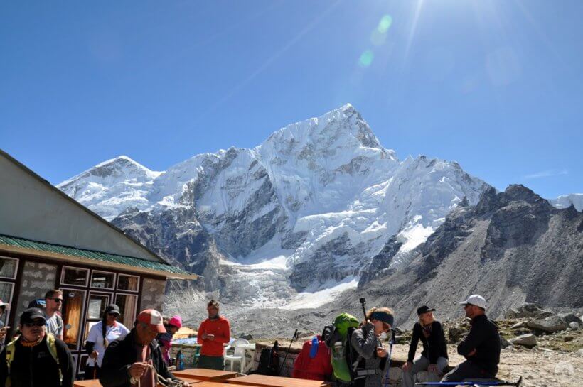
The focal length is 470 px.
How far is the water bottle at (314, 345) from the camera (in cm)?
675.0
